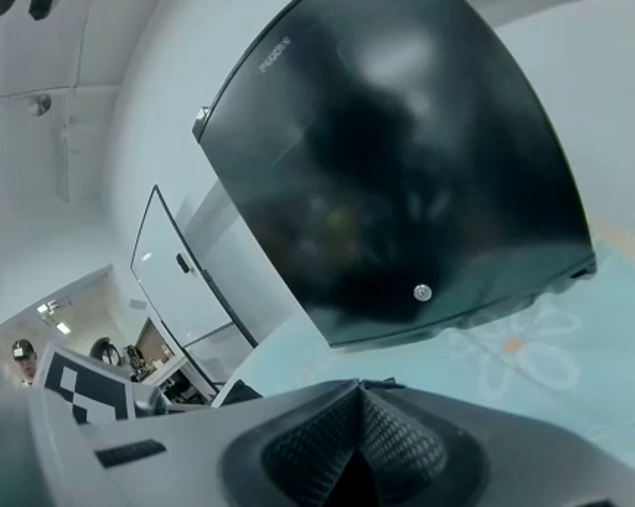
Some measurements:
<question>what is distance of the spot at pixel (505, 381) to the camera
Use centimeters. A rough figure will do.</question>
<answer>14 cm</answer>
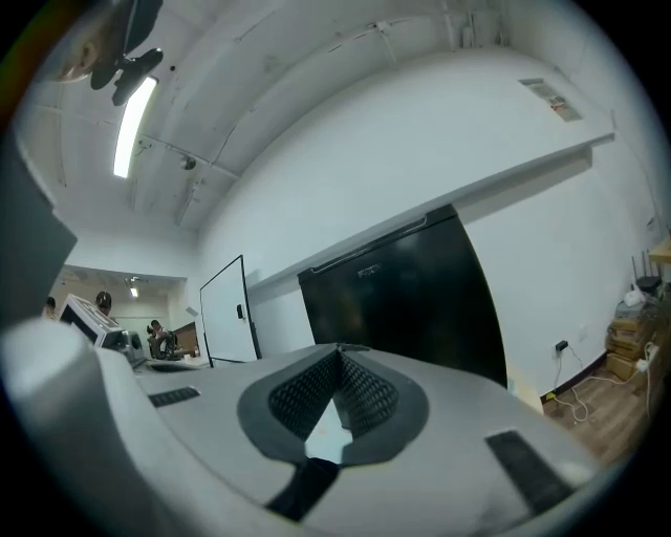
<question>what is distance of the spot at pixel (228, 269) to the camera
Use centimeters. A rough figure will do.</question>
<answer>131 cm</answer>
